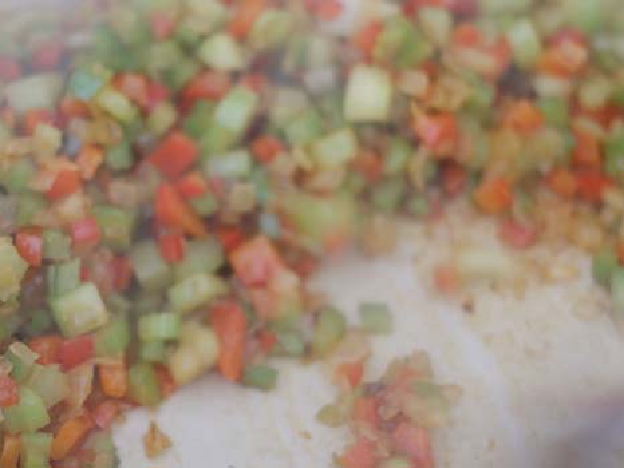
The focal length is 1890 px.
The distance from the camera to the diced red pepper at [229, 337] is 36.7 cm.
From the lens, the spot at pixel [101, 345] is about 36.0 cm away.
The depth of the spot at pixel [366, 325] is 37.8 cm.
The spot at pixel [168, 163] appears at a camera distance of 38.3 cm.
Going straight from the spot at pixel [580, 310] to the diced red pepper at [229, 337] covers 7.3 cm.
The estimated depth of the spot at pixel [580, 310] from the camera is 38.2 cm.
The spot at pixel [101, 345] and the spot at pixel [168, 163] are 4.4 cm apart.
